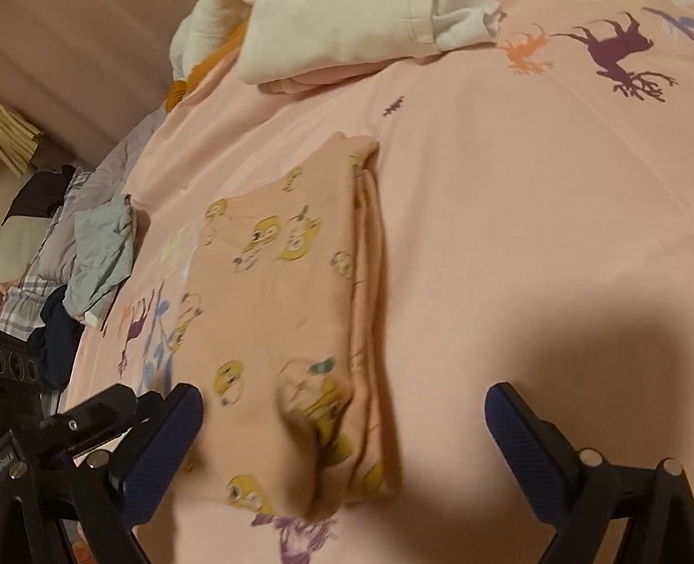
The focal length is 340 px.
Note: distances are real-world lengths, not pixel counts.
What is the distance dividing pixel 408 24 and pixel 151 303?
0.430 m

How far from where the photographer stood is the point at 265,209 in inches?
10.31

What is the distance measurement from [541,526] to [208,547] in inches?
7.86

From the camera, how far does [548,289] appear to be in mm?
122

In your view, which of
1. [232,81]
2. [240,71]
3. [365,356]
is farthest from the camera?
[232,81]

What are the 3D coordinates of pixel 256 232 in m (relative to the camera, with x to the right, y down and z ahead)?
(-0.067, -0.037, 0.245)

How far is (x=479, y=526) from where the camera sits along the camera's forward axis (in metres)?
0.094

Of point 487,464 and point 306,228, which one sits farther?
point 306,228

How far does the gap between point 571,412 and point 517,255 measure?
7.2cm

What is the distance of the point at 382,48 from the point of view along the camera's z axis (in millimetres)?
255

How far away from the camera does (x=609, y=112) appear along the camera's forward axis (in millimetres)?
131

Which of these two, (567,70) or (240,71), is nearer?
(567,70)

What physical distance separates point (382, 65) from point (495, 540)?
0.365 m

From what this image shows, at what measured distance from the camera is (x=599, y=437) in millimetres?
85

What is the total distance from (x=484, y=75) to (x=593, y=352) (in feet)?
0.686

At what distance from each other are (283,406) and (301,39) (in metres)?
0.339

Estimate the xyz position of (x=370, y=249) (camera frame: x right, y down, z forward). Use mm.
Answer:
(12, -17, 178)

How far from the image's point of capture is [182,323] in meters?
0.234

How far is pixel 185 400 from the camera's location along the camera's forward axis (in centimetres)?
9.5

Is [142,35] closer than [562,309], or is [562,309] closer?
[562,309]

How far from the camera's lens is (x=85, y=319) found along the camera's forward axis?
23.61 inches

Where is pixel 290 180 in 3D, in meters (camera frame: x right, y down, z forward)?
(-0.046, -0.084, 0.268)

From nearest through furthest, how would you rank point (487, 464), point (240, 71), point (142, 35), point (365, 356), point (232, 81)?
point (487, 464)
point (365, 356)
point (240, 71)
point (232, 81)
point (142, 35)
